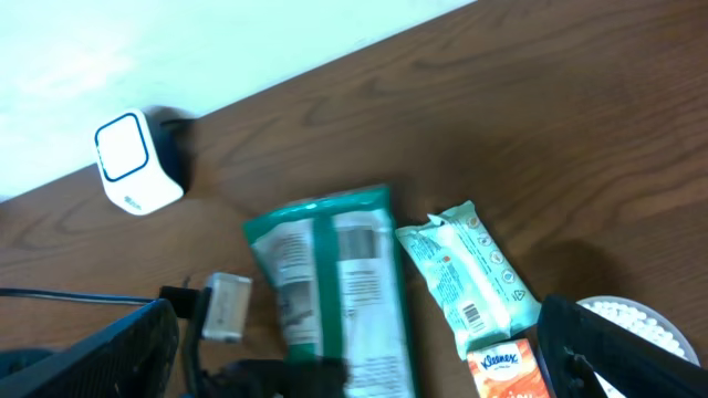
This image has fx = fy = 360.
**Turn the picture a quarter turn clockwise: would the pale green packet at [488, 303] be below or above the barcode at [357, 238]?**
below

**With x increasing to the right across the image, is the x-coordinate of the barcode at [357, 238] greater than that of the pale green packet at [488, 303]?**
no

